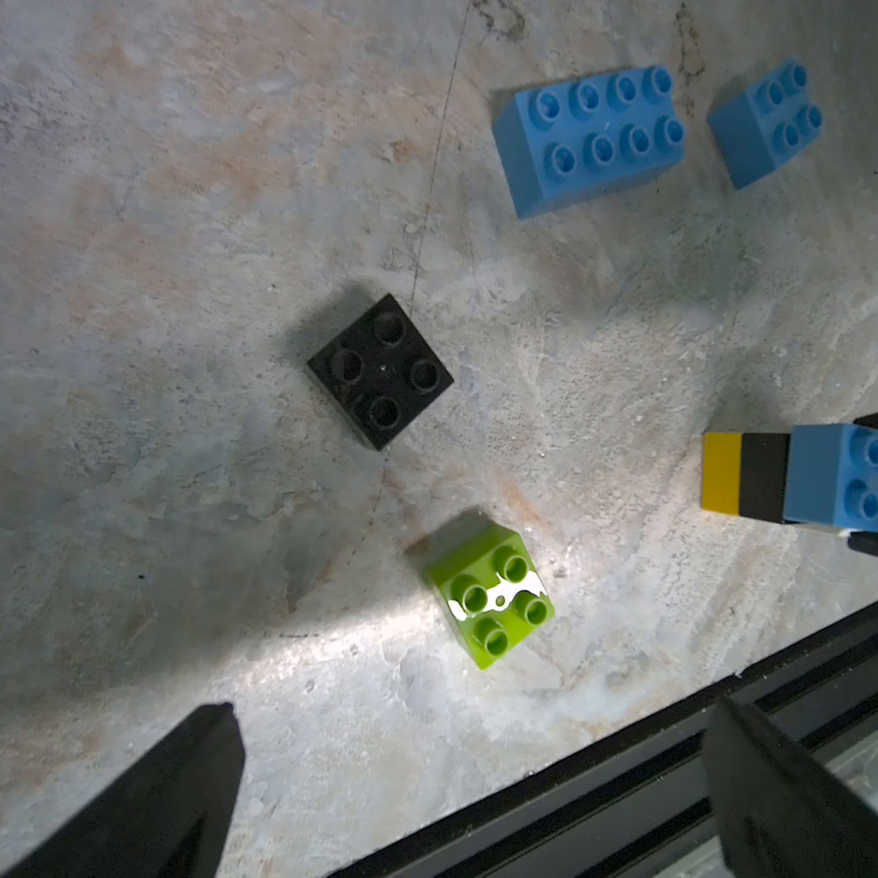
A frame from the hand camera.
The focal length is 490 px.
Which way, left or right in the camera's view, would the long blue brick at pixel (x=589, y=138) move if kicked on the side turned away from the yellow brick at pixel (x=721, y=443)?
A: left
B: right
B
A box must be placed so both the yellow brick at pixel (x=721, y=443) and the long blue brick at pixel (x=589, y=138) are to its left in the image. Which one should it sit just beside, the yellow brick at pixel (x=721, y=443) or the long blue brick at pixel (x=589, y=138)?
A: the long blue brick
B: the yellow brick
B
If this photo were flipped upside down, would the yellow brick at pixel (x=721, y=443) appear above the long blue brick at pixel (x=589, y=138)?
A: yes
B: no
A
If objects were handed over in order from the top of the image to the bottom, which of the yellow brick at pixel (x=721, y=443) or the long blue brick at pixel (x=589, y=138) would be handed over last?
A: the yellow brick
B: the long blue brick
A
